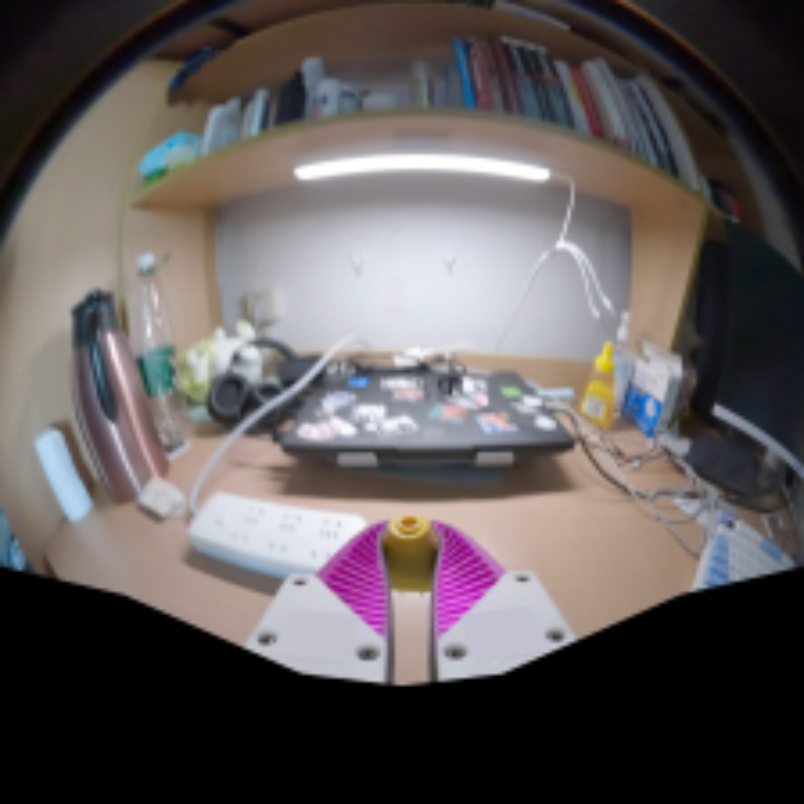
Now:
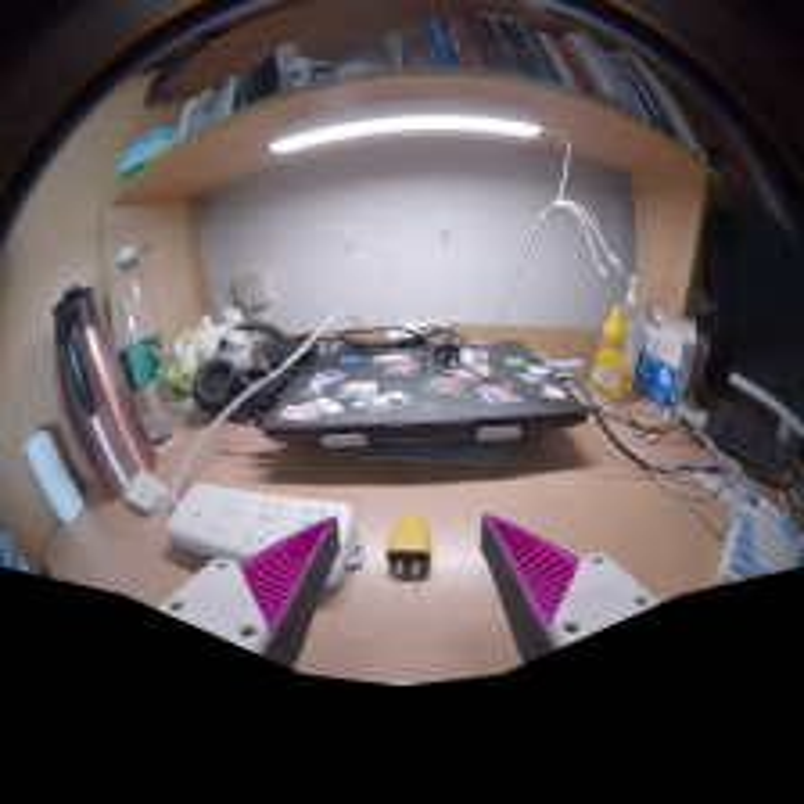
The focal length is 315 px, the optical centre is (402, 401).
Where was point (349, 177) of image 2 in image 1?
[363, 202]
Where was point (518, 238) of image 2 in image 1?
[520, 271]
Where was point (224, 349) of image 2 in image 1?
[237, 364]
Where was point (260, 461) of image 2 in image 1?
[274, 474]
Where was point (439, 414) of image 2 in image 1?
[443, 440]
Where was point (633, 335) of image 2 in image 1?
[622, 368]
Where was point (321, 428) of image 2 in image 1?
[336, 448]
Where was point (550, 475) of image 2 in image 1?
[539, 497]
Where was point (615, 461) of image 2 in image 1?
[598, 485]
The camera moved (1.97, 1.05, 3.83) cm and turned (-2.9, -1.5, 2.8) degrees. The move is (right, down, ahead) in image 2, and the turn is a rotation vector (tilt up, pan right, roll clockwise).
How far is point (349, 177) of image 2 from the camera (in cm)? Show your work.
Same point in image 1: (363, 202)
Lens distortion: too large to triangulate
Estimated depth ≈ 57.0 cm
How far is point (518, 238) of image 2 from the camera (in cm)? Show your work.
Same point in image 1: (520, 271)
Lens distortion: too large to triangulate
Estimated depth ≈ 61.3 cm
